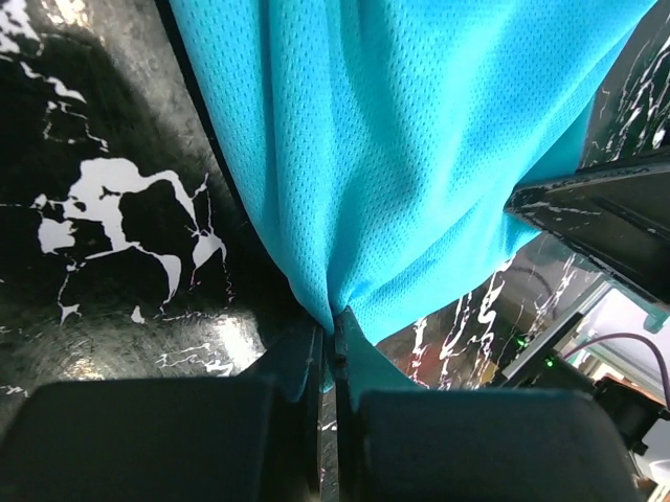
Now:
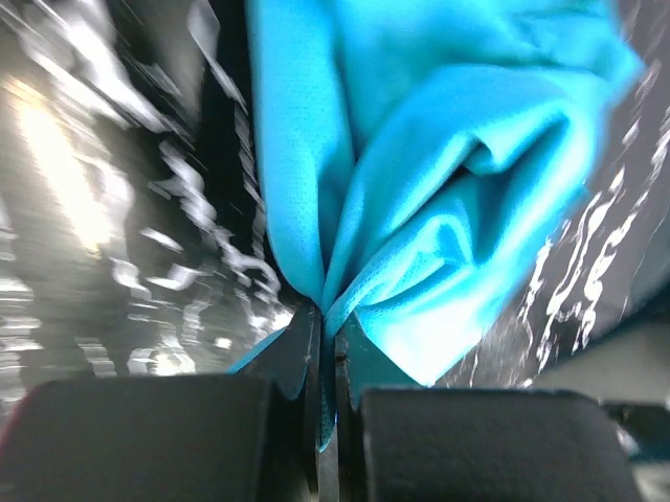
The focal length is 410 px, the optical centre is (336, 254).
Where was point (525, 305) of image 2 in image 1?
[411, 371]
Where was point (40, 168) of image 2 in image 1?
out of view
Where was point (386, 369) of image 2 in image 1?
on the gripper
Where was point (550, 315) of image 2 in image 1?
[443, 360]
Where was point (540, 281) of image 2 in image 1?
[424, 345]
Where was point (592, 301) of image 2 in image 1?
[487, 325]
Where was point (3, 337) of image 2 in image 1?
out of view
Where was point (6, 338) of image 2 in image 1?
out of view
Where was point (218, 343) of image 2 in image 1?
out of view
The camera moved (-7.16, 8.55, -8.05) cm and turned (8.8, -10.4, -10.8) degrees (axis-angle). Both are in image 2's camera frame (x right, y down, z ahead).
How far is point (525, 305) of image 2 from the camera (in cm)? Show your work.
Same point in image 1: (411, 371)
Lens distortion: small
Corrected for the turn = (411, 371) rotated by (-8.8, 10.4, 10.8) degrees = (466, 472)
Parallax in y = 472 - 305 = 167 px
Pixels from centre = 472 - 254 = 218 px
Depth = (focal length × move down - pixels from centre × move ahead) / parallax = (410 × 8.55 - 218 × (-8.05)) / 167 = (3505.5 - (-1754.9)) / 167 = 5260.4 / 167 = 31.5 cm
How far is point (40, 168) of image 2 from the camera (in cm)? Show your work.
Same point in image 1: out of view, so can't triangulate
Depth ≈ 13.9 cm
